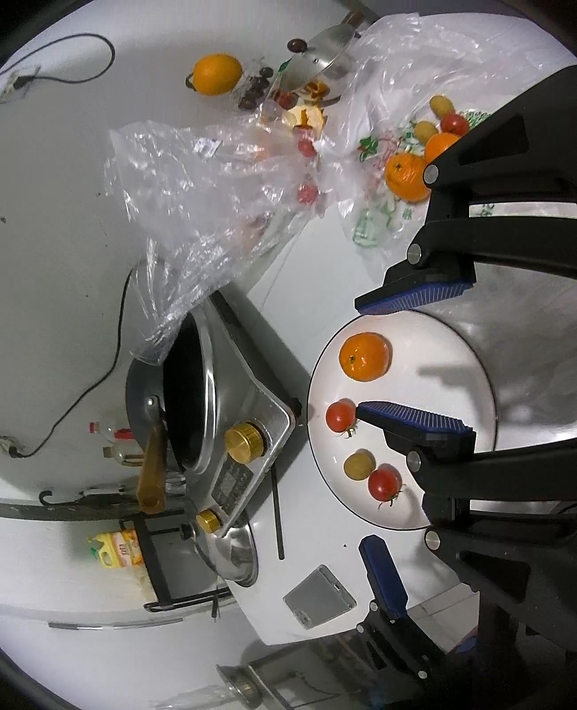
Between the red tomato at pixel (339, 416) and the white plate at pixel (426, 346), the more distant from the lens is the red tomato.
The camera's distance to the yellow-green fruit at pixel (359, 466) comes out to 21.8 centimetres.
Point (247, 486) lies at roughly 30.0 centimetres from the camera.
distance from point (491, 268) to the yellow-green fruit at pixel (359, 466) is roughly 19.1 centimetres
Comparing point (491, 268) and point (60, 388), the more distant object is point (60, 388).
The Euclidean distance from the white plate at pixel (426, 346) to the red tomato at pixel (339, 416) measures 9.8 centimetres.
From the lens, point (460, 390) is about 16.8 centimetres away.
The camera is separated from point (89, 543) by 61.4 centimetres.
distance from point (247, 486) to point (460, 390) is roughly 25.4 centimetres
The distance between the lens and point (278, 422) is 24.7 centimetres.
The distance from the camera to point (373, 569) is 12.1 centimetres.
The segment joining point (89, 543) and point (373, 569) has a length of 107.1 centimetres.
